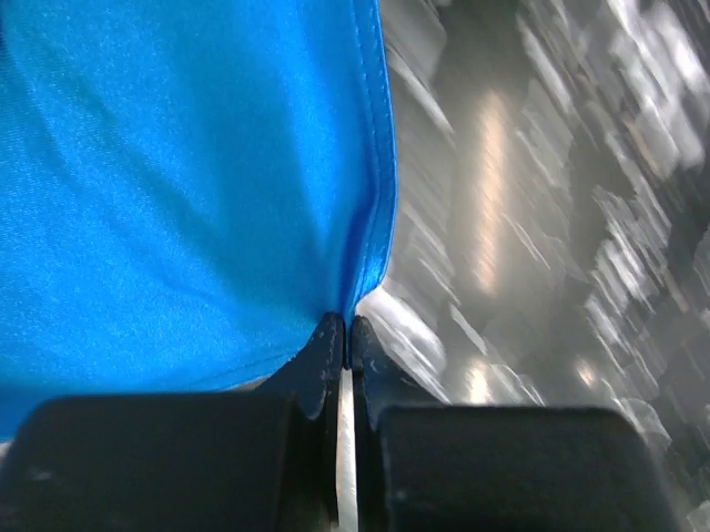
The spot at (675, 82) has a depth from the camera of 0.150m.
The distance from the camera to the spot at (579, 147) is 0.151m.
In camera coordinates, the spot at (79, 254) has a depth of 0.126m.
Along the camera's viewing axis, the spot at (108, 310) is 0.135m out.
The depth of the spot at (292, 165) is 0.127m.
